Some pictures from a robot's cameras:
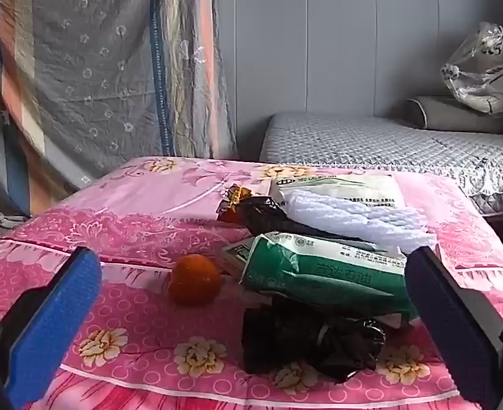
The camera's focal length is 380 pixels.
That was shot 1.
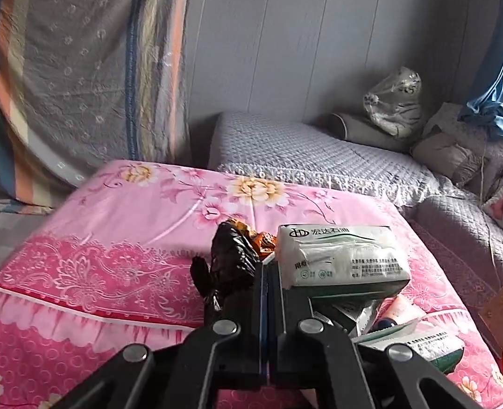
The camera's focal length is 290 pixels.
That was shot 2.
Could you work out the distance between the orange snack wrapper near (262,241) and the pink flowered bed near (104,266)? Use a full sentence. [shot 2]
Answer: A straight line from the orange snack wrapper near (262,241) to the pink flowered bed near (104,266) would be 22.2 cm long.
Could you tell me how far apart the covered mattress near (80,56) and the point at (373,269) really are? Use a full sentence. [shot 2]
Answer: The vector from the covered mattress near (80,56) to the point at (373,269) has a length of 149.9 cm.
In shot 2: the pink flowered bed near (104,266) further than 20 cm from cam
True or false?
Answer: True.
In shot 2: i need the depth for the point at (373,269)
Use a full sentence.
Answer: The camera is separated from the point at (373,269) by 30.1 cm.
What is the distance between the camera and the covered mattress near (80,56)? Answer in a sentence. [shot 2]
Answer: The distance from the camera to the covered mattress near (80,56) comes out to 109.2 cm.
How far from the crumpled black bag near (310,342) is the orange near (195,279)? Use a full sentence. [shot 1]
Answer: The vector from the orange near (195,279) to the crumpled black bag near (310,342) has a length of 14.2 cm.
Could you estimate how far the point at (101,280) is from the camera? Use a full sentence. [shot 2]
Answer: The point at (101,280) has a depth from the camera of 32.5 cm.
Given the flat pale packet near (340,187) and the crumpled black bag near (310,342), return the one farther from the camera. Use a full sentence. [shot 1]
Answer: Measured from the camera, the farther of the flat pale packet near (340,187) and the crumpled black bag near (310,342) is the flat pale packet.
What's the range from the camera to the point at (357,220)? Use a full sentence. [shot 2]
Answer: Looking through the camera, the point at (357,220) is about 55.1 cm away.
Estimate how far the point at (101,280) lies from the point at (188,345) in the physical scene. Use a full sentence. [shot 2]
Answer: Measured point to point, the point at (188,345) and the point at (101,280) are 31.4 cm apart.
